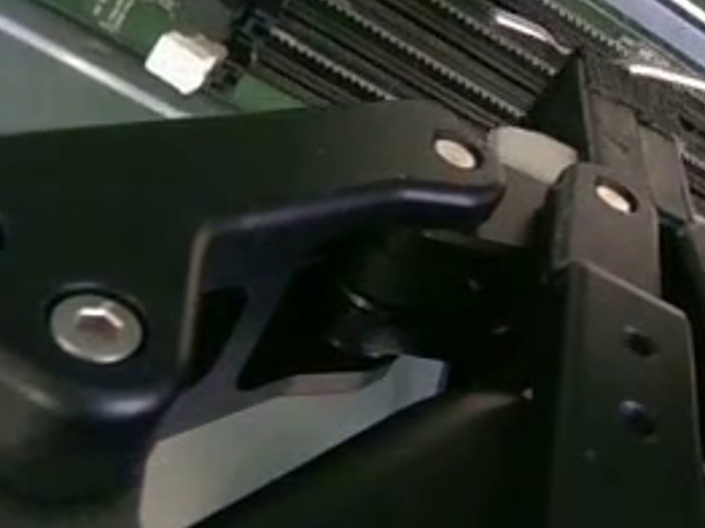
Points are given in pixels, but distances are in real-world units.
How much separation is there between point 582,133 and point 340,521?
0.079 metres

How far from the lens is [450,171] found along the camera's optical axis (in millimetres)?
112

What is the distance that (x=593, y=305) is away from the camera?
0.316 feet

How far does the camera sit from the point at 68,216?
86 millimetres

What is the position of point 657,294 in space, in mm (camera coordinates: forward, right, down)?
(109, 32, 3)

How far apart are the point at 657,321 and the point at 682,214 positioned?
0.035 meters

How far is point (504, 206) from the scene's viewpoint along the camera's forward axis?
0.392 feet

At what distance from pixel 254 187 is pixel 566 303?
3.0cm

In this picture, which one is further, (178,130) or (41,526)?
(178,130)

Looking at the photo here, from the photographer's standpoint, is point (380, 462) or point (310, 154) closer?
point (380, 462)

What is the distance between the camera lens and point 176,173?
95mm

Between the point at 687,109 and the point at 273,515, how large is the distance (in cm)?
12.8

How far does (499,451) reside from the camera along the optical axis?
0.280ft

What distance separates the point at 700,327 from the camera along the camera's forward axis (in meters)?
0.110

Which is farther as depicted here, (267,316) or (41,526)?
(267,316)

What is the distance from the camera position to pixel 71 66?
0.591ft

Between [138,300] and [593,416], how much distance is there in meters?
0.035

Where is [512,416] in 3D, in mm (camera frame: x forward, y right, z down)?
(89, 13, 13)

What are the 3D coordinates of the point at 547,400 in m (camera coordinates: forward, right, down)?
(0.085, 0.016, 0.011)

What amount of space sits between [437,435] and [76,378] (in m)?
0.028

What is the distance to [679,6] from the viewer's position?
0.164 metres
